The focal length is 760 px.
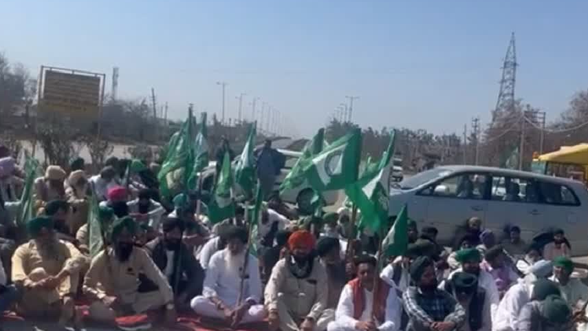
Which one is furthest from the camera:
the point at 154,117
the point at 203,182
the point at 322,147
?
the point at 154,117

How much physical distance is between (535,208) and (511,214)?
468mm

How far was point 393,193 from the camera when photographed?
12.8m

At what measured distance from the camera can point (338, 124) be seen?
40.4 meters

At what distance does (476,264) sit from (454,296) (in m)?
0.62

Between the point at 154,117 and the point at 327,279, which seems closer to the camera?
the point at 327,279

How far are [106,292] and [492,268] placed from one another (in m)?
4.44

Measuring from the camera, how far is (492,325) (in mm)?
7303

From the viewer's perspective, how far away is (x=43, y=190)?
1016cm

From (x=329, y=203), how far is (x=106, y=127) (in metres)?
24.4

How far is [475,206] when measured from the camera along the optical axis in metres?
12.8

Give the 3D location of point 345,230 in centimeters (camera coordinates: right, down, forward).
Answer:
(73, 93, 1089)

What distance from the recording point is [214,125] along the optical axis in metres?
39.7

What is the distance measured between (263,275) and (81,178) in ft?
10.3

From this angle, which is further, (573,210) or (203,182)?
(203,182)

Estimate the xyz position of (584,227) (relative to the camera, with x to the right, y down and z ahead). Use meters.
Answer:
(4.93, 1.05, 13.01)

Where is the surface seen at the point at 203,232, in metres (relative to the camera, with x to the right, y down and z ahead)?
(-1.21, 0.89, 10.19)

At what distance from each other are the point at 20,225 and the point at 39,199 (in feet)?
3.81

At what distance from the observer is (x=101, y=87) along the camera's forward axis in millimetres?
20072

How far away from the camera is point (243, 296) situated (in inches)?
309

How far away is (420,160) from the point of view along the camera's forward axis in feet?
125

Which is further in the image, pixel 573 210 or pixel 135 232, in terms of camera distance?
pixel 573 210

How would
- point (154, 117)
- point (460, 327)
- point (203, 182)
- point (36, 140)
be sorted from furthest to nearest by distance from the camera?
point (154, 117) → point (36, 140) → point (203, 182) → point (460, 327)
